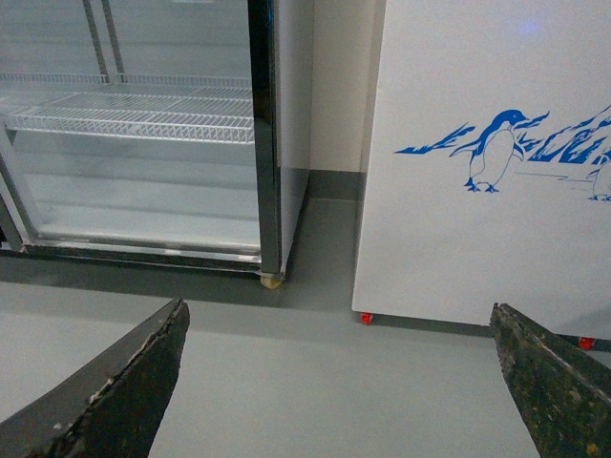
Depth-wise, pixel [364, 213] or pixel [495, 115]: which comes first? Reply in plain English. Between pixel [364, 213] and pixel [495, 115], the one more in the foreground is pixel [495, 115].
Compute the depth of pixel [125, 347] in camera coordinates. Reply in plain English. Pixel [125, 347] is at a depth of 7.8 centimetres.
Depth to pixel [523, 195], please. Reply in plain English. The distance between the lens and pixel [523, 195] is 58.4 centimetres.
